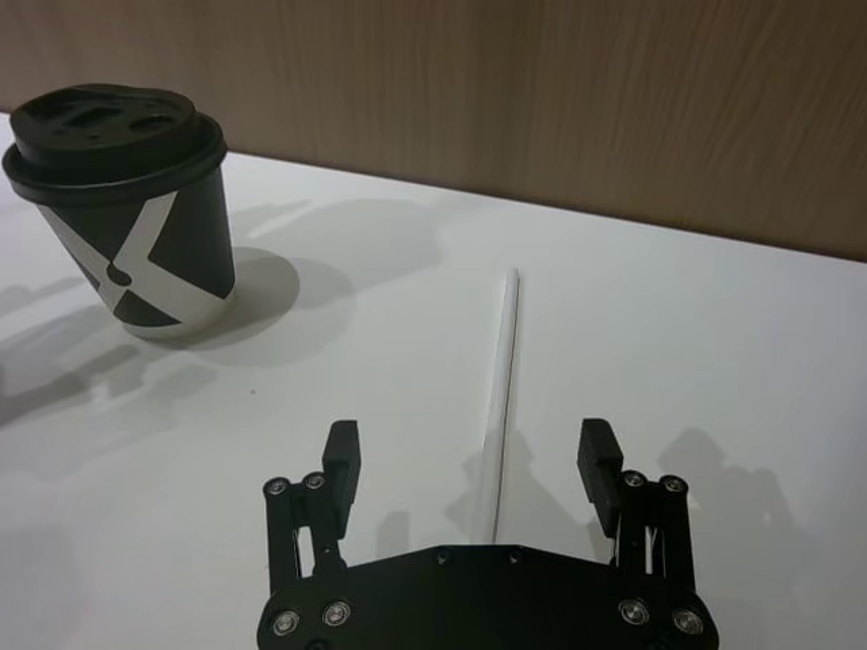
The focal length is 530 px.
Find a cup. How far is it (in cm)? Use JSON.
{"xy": [133, 217], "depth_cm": 22.3}
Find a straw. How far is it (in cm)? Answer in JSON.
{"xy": [504, 367], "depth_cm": 27.5}
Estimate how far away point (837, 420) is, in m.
0.26
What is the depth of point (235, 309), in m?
0.30
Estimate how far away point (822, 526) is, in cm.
21.8
